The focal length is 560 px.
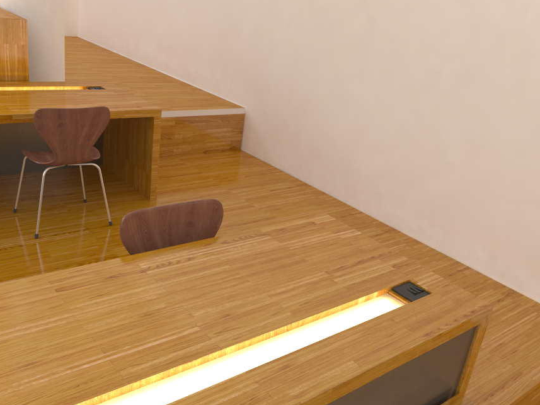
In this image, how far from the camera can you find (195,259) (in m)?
1.74

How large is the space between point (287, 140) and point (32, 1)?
2.06 m

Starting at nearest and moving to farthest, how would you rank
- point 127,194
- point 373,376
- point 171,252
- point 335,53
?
point 373,376 < point 171,252 < point 127,194 < point 335,53

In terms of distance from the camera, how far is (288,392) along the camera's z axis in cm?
123

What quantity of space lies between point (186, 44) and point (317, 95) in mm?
1866

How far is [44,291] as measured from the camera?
58.1 inches

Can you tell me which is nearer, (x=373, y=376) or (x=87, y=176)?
(x=373, y=376)

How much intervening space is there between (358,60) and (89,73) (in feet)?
9.02

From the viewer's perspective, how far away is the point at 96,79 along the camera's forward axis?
5113 mm

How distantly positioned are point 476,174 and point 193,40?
3.16m

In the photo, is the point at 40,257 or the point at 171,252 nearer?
the point at 171,252

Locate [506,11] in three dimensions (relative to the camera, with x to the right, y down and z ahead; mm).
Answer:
(1266, -1026, 2967)

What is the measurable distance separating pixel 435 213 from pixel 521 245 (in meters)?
0.58

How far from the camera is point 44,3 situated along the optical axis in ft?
13.0

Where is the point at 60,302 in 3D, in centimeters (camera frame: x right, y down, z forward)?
(-53, 25, 144)

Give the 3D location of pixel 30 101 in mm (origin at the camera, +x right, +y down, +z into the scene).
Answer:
(-1352, -573, 3213)

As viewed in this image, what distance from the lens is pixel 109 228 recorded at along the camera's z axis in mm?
3202

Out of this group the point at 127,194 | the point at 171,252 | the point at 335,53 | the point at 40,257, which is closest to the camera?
the point at 171,252

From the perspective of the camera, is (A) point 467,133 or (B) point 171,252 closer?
(B) point 171,252

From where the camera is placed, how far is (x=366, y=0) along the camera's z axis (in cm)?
368

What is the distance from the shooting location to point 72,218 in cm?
326

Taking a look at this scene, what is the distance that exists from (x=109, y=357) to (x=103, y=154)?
3.06m

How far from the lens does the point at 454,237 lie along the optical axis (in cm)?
341
